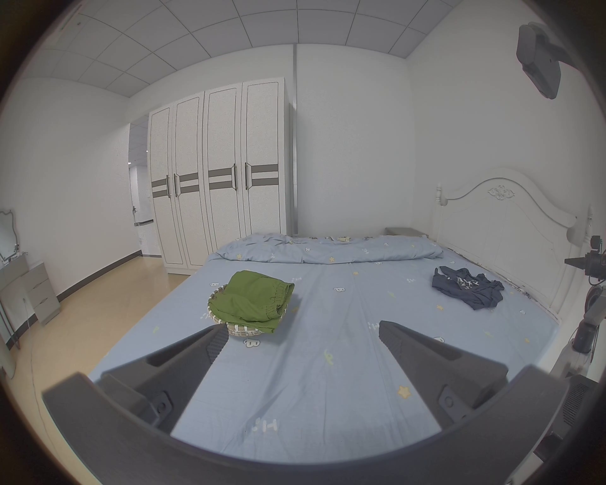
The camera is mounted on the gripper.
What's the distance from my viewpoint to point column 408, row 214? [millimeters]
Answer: 1940 millimeters.
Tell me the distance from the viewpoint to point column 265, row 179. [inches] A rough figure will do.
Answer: 54 inches.
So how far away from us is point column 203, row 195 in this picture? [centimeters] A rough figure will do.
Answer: 141 centimeters.
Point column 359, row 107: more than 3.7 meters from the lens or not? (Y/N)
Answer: N.
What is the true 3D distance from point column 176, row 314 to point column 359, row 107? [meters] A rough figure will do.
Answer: 2.46 meters.
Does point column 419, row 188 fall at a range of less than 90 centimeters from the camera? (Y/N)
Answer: N.
